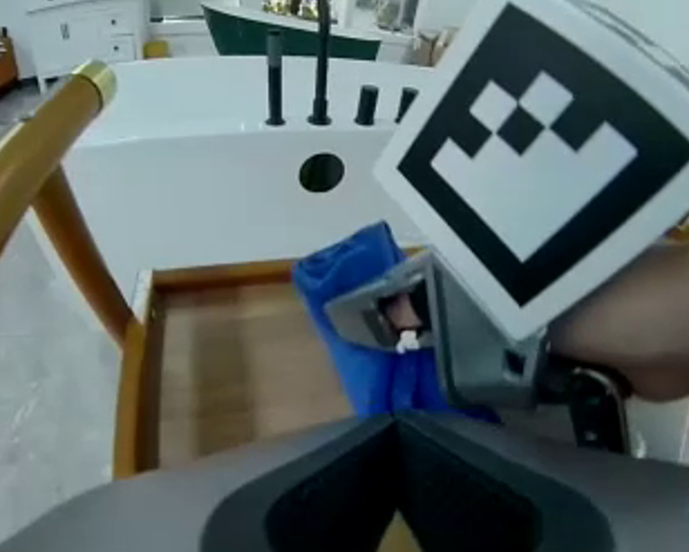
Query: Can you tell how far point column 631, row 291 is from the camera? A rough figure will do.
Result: Approximately 8 centimeters.
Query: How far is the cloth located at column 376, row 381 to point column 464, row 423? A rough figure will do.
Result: Estimated: 9 centimeters.
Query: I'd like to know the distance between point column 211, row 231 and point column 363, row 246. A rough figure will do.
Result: 68 centimeters
